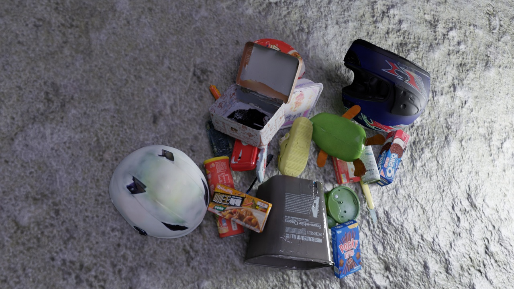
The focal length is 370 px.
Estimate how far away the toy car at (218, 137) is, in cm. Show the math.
Edge pixels: (210, 120), (221, 156)
Actual span ≈ 10.8 cm
Apparent span = sqrt((221 - 210)^2 + (156 - 120)^2) = 38 px
Depth = focal length * actual span / apparent span = 370 * 10.8 / 38 = 105.2 cm
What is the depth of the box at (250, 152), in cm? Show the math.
Edge pixels: (261, 112), (259, 181)
Actual span ≈ 19.9 cm
Apparent span = sqrt((261 - 259)^2 + (181 - 112)^2) = 69 px
Depth = focal length * actual span / apparent span = 370 * 19.9 / 69 = 106.7 cm
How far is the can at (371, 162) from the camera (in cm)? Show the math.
Edge pixels: (364, 146), (375, 182)
Actual span ≈ 12.3 cm
Apparent span = sqrt((375 - 364)^2 + (182 - 146)^2) = 38 px
Depth = focal length * actual span / apparent span = 370 * 12.3 / 38 = 119.8 cm
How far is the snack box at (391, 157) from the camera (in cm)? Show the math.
Edge pixels: (401, 129), (379, 185)
Actual span ≈ 20.4 cm
Apparent span = sqrt((401 - 379)^2 + (185 - 129)^2) = 60 px
Depth = focal length * actual span / apparent span = 370 * 20.4 / 60 = 125.8 cm
